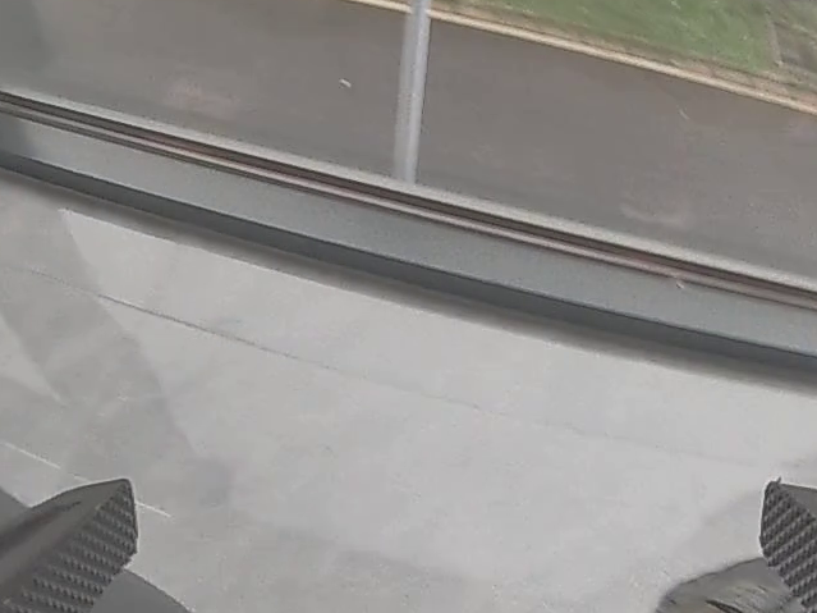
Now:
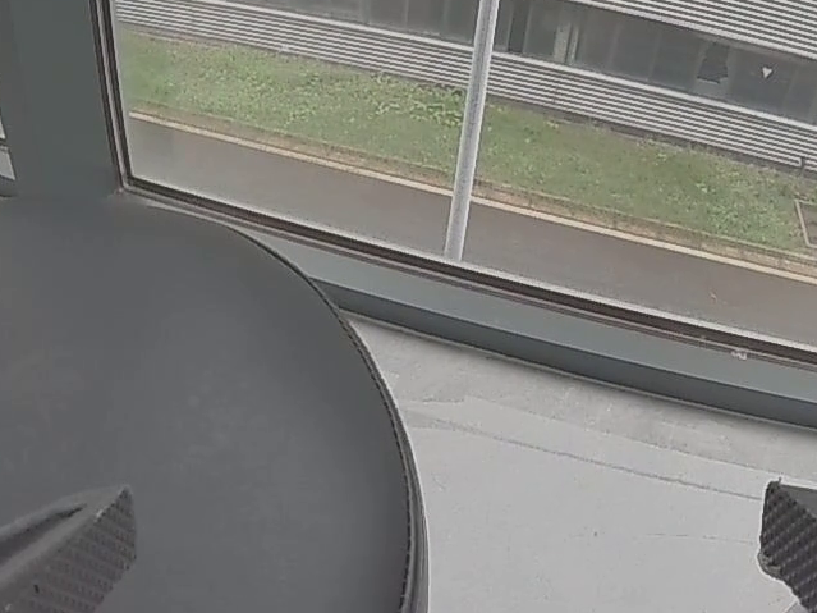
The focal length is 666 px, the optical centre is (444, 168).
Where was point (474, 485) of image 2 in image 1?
[371, 448]
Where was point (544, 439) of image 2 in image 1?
[451, 389]
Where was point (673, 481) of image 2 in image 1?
[594, 436]
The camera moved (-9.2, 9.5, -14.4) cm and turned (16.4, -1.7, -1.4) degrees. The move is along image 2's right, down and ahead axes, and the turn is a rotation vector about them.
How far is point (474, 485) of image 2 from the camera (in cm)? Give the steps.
Same point in image 1: (371, 448)
Lens distortion: too large to triangulate
Depth by eye: about 64.6 cm
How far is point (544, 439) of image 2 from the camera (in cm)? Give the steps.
Same point in image 1: (451, 389)
Lens distortion: too large to triangulate
Depth by eye: about 70.2 cm
